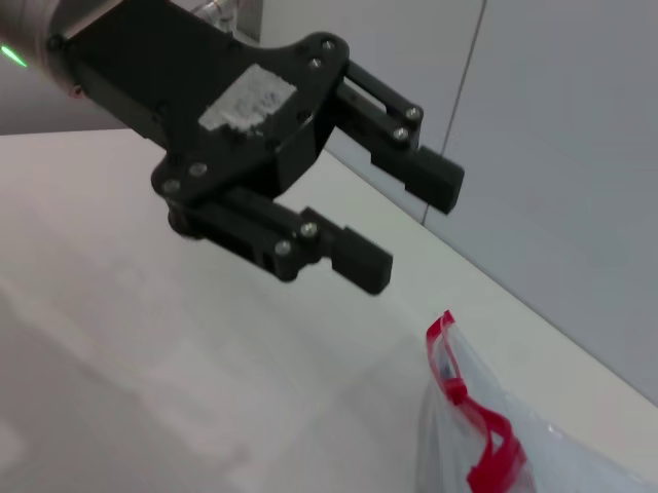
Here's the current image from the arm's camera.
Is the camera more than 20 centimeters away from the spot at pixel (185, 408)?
Yes.
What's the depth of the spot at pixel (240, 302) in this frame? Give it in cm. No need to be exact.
It's 47 centimeters away.
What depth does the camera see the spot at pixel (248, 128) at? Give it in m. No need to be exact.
0.21 meters, roughly.
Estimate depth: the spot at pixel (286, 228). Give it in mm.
The depth is 198 millimeters.
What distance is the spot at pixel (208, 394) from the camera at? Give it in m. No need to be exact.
The spot at pixel (208, 394) sits about 0.39 meters away.
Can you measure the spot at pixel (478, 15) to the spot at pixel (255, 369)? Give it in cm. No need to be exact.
About 34 centimeters.
